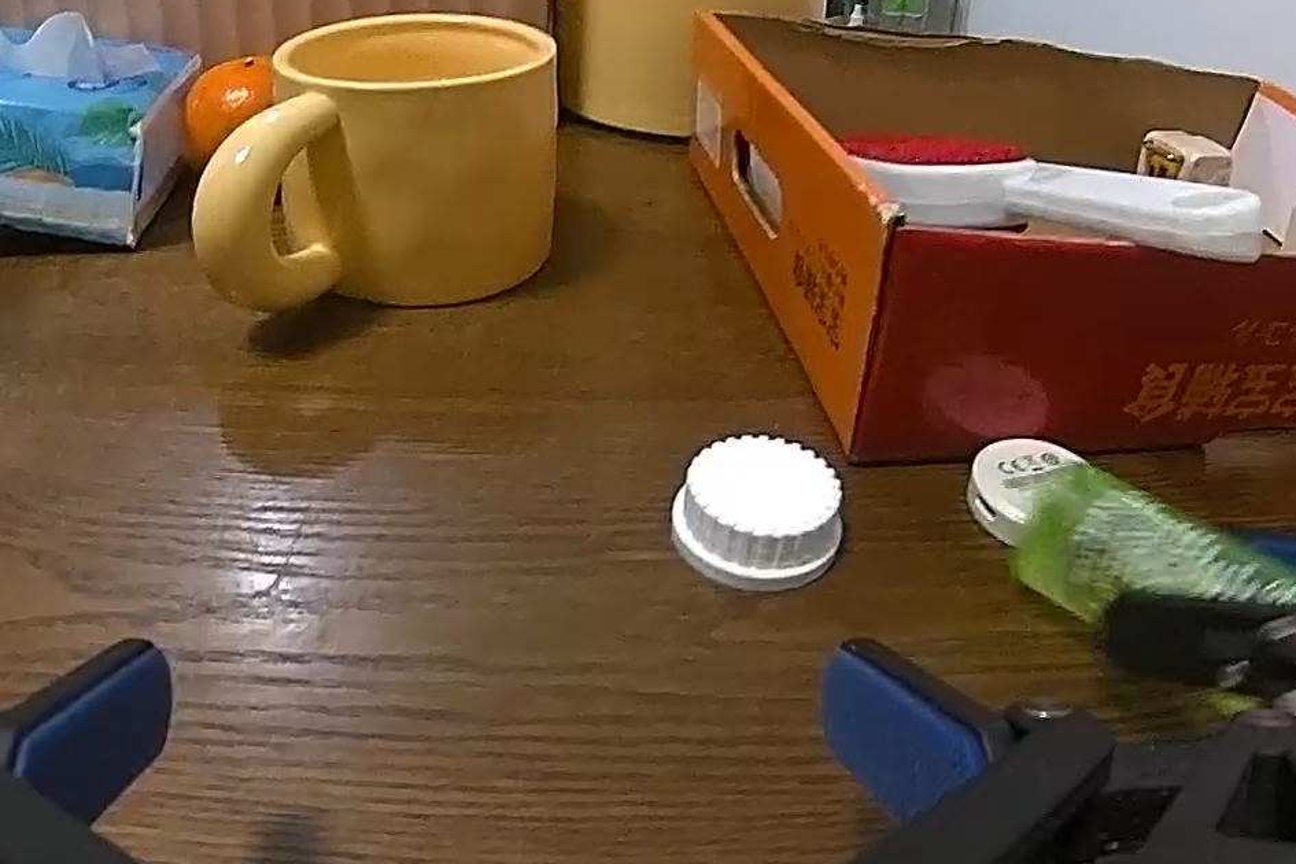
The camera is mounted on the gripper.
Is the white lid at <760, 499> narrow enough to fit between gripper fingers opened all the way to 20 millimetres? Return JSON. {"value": false}
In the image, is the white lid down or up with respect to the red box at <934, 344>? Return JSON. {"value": "down"}
